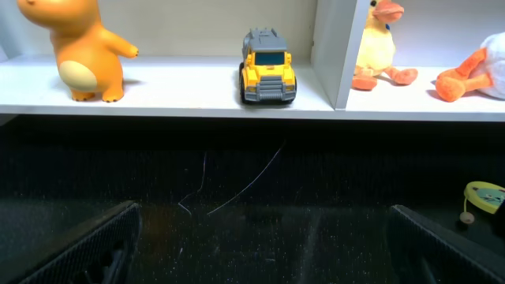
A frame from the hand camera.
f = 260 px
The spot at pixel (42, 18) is 9.8 cm above the shelf.
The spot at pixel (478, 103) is 0.0 cm above the shelf.
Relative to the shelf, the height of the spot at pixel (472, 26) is 5.4 cm.
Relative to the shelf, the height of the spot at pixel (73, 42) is 7.2 cm.
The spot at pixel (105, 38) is 7.1 cm above the shelf.
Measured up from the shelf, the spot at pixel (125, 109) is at 0.0 cm.
